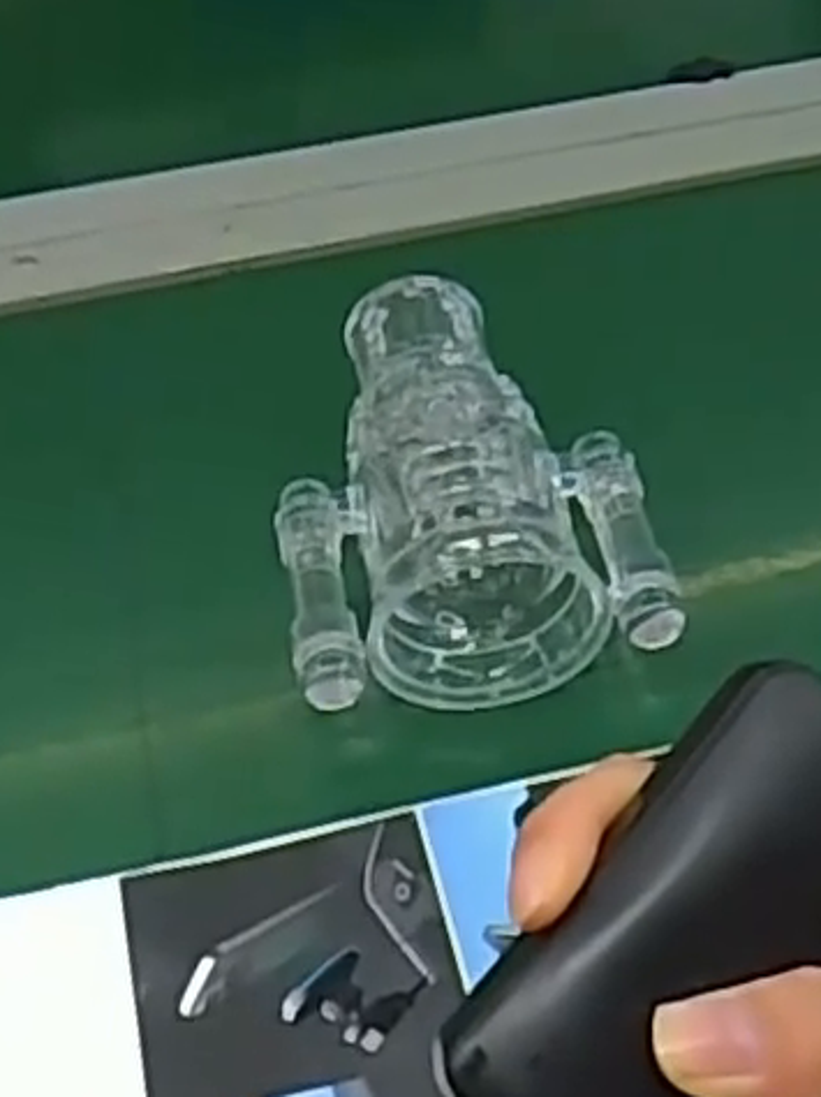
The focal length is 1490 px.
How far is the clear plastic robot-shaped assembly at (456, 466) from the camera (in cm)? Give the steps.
Opposite edges: (456, 280), (456, 712)
True size ≈ 15.9 cm
Apparent size = 712 - 280 = 432 px
Depth = focal length * true size / apparent size = 1490 * 15.9 / 432 = 54.8 cm
